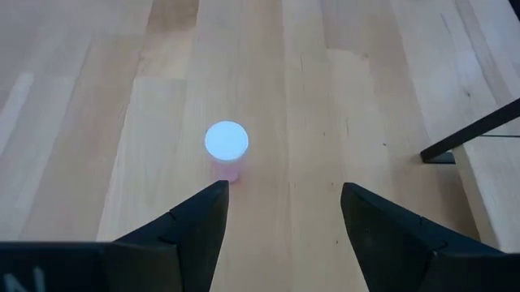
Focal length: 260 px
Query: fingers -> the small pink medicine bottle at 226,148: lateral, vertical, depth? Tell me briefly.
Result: About 3cm to the left, 0cm up and 5cm forward.
